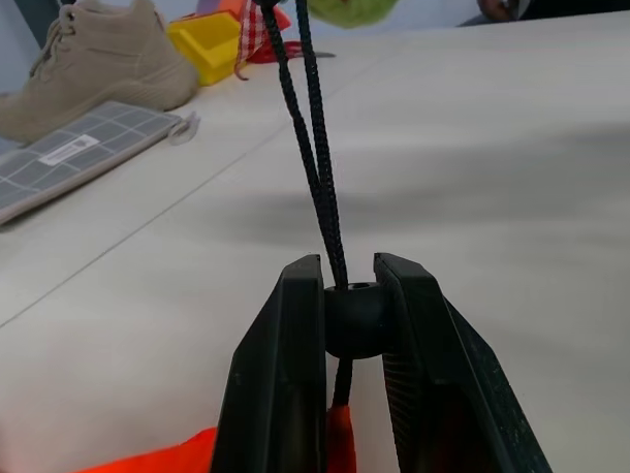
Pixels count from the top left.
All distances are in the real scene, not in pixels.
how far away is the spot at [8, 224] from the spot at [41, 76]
about 24.9 centimetres
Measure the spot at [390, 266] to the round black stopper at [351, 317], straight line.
about 1.6 centimetres
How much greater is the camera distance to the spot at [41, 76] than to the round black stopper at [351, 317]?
about 40.2 centimetres
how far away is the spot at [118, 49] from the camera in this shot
about 46.6 centimetres
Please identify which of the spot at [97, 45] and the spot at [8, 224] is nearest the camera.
the spot at [8, 224]
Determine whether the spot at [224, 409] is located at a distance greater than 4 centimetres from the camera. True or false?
true
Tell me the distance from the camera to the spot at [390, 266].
about 8.9 centimetres
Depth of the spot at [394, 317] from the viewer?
about 8.0 centimetres
